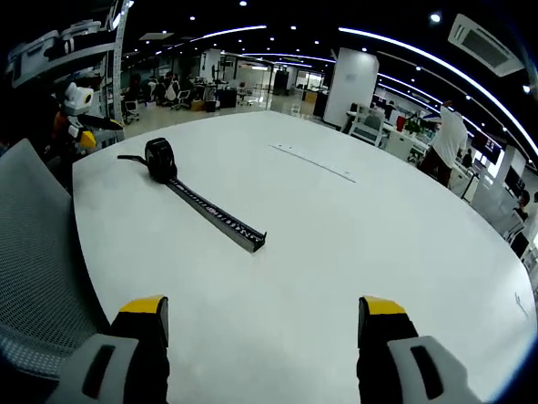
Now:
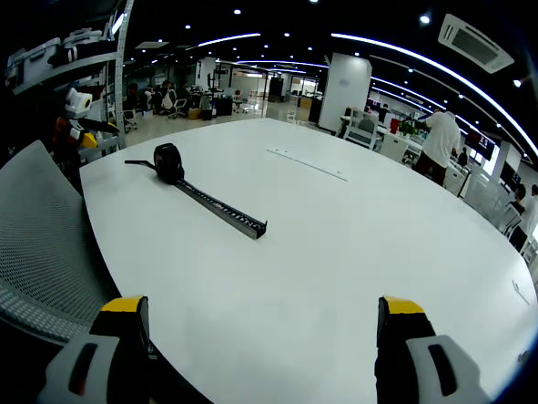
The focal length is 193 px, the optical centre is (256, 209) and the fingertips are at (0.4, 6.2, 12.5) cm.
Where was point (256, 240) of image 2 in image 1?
[253, 254]
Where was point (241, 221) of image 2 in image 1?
[237, 230]
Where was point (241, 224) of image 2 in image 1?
[237, 234]
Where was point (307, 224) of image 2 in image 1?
[311, 233]
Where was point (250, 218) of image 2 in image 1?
[248, 227]
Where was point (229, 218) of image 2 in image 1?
[224, 226]
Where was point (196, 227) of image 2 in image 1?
[186, 236]
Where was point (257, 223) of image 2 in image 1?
[254, 234]
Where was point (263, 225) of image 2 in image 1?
[262, 237]
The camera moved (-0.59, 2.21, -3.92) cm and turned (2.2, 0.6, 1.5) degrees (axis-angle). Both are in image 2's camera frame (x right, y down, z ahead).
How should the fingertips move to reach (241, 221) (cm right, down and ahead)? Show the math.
Same point in image 1: (237, 230)
Lens distortion: small
With the camera's turn undone = (237, 230) rotated by (-2.2, -0.6, -1.5) degrees = (236, 238)
Shift in y = 238 - 221 = 17 px
Pixels from centre = 238 - 209 = 29 px
Depth = (focal length * move down - pixels from centre * move ahead) / shift = (193 * 2.21 - 29 * (-3.92)) / 17 = (426.53 - (-113.68)) / 17 = 540.21 / 17 = 31.8 cm
Right of the camera = (x - centre x) * depth / focal length = (241 - 256) * 31.8 / 193 = -2.5 cm
Down from the camera = (y - centre y) * depth / focal length = (221 - 209) * 31.8 / 193 = 2.0 cm
Offset = (right, down, depth) - fingertips = (-2.5, 2.0, 31.8) - (0.4, 6.2, 12.5) = (-2.9, -4.2, 19.3) cm
Would the fingertips close on that exact spot? no
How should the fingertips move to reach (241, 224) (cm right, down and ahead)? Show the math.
Same point in image 1: (237, 234)
Lens distortion: small
With the camera's turn undone = (237, 234) rotated by (-2.2, -0.6, -1.5) degrees = (236, 242)
Shift in y = 242 - 224 = 18 px
Pixels from centre = 242 - 209 = 33 px
Depth = (focal length * move down - pixels from centre * move ahead) / shift = (193 * 2.21 - 33 * (-3.92)) / 18 = (426.53 - (-129.36)) / 18 = 555.89 / 18 = 30.9 cm
Right of the camera = (x - centre x) * depth / focal length = (241 - 256) * 30.9 / 193 = -2.4 cm
Down from the camera = (y - centre y) * depth / focal length = (224 - 209) * 30.9 / 193 = 2.4 cm
Offset = (right, down, depth) - fingertips = (-2.4, 2.4, 30.9) - (0.4, 6.2, 12.5) = (-2.8, -3.8, 18.4) cm
Would the fingertips close on that exact spot? no
